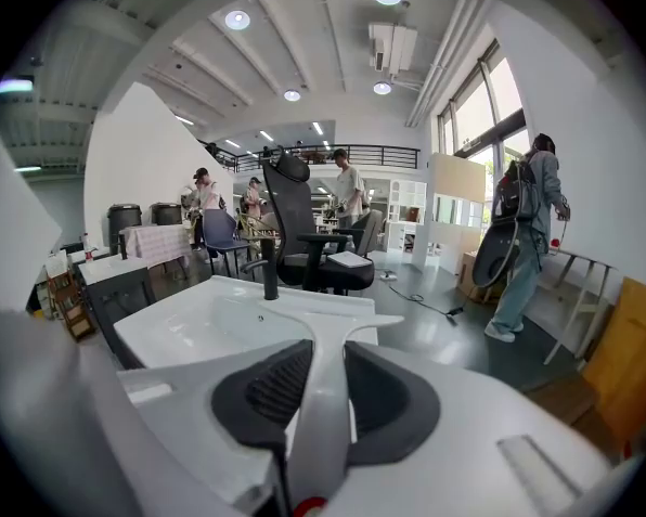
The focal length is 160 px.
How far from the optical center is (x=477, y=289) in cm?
140.7

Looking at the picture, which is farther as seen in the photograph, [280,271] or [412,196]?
[412,196]

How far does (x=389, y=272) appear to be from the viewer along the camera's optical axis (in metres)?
2.408

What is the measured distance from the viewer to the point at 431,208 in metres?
2.208

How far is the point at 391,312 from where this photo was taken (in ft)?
4.437

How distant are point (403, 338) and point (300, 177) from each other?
4.404 feet

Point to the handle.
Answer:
[320,401]

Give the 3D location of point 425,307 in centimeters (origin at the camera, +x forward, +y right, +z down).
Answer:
(140.4, 100.4, 48.1)

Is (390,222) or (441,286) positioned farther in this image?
(390,222)

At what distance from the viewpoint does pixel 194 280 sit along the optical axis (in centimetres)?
174.1

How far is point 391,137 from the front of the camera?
4.815 meters

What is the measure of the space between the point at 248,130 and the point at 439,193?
6.890 m

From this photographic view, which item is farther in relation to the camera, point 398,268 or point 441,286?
point 398,268

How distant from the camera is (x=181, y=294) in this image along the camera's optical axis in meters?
0.447

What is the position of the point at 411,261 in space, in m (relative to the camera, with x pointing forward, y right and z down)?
(3.035, 1.778, 0.063)

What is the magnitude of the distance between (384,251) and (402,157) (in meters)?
3.806

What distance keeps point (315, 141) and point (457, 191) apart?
18.001 feet

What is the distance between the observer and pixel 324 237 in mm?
665
